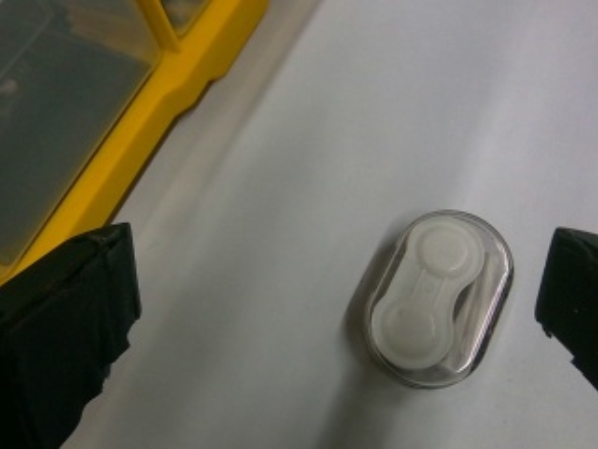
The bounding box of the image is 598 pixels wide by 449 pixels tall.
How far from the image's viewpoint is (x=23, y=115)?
12.7 cm

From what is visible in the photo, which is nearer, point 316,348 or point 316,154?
point 316,348

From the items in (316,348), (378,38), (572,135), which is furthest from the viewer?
(378,38)

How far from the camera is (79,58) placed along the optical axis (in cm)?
13.8

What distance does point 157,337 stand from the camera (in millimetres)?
157

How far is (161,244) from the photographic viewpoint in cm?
17.1

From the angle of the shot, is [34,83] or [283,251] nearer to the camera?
[34,83]

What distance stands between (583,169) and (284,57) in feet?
0.474

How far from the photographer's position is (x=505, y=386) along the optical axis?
141 millimetres

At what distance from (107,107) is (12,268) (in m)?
0.069

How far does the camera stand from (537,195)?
0.545 ft

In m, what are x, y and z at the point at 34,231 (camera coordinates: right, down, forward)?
(-0.096, 0.002, 0.147)

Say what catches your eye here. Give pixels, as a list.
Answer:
- small clear oval case (438, 298)

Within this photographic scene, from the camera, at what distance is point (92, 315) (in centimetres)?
7.2

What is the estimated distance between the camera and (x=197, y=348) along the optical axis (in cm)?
15.4

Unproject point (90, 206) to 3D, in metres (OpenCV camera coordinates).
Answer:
(-0.081, -0.007, 0.157)

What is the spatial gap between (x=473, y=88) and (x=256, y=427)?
0.171m

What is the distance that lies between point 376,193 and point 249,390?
9.3cm
